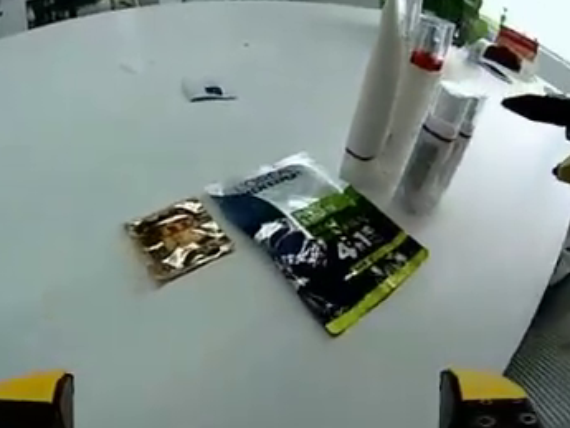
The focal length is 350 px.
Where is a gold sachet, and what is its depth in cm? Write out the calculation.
Location: (179, 240)
Opposite edges: (144, 255), (216, 221)
Size in the image = sqrt((216 - 144)**2 + (255 - 221)**2) = 80 px
Actual size ~ 6.1 cm
Depth = focal length * actual size / size in the image = 350 * 6.1 / 80 = 26.7 cm
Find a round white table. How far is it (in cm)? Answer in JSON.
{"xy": [14, 202], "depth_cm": 26.1}
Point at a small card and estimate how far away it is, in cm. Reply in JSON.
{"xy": [207, 90], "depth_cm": 44.3}
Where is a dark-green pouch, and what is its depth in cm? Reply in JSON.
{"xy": [319, 237], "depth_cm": 26.4}
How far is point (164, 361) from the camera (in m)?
0.185
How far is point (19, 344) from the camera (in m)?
0.174
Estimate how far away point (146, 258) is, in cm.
23.7
